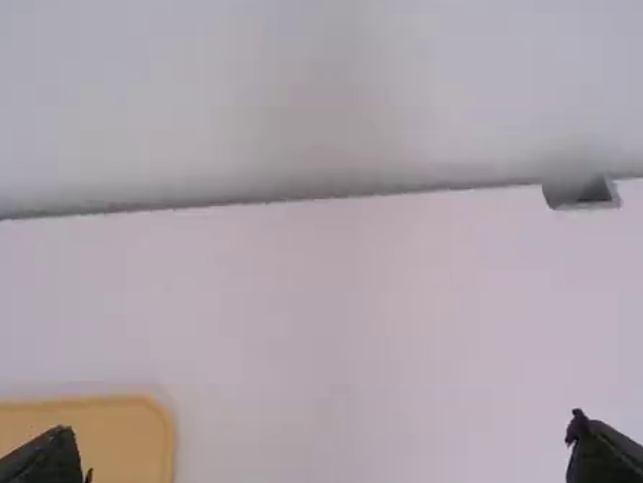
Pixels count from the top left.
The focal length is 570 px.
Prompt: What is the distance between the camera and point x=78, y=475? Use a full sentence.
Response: The z-distance from the camera to point x=78, y=475 is 9.5 cm.

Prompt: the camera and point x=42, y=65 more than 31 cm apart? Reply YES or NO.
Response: YES.

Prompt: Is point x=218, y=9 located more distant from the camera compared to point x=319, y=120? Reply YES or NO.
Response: NO.

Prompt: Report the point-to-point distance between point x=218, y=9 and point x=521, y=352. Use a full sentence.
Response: The estimated distance from point x=521, y=352 to point x=218, y=9 is 33.2 cm.

